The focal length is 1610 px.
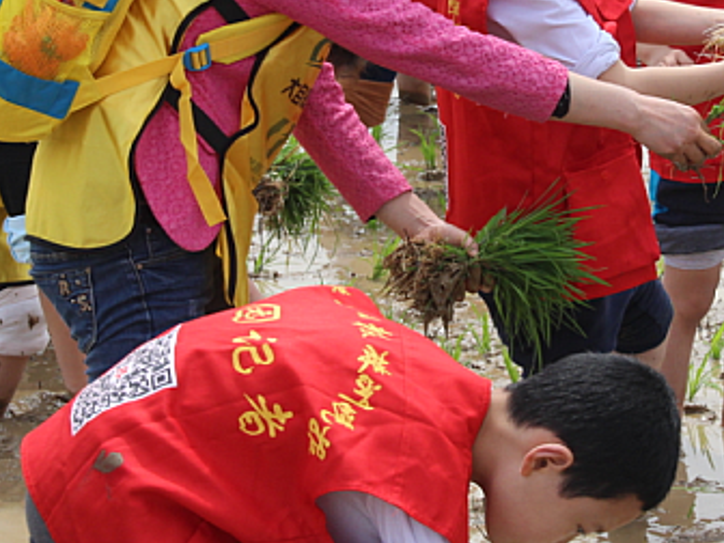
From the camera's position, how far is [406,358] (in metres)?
2.16

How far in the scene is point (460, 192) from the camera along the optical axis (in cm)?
302

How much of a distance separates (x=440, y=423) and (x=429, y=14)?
2.32 feet

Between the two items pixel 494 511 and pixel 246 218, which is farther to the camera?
pixel 246 218

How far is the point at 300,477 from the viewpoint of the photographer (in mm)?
2108

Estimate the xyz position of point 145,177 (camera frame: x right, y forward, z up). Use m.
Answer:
(-0.34, 2.56, 0.15)

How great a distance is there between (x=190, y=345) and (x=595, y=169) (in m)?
1.04

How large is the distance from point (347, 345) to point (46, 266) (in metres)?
0.76

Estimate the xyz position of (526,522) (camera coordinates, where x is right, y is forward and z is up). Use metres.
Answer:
(0.22, 2.11, -0.33)

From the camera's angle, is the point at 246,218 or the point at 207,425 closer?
the point at 207,425

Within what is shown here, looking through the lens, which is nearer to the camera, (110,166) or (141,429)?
(141,429)

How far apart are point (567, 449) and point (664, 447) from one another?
0.14 metres

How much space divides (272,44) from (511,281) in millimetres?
599

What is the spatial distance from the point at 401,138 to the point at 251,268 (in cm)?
130

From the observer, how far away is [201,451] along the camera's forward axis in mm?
2147

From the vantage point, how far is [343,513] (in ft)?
6.97

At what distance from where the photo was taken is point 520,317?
9.46 ft

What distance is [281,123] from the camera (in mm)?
2757

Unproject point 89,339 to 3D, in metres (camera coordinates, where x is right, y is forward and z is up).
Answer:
(-0.45, 2.76, -0.11)

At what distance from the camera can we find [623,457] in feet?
6.72

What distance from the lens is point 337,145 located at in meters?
2.91
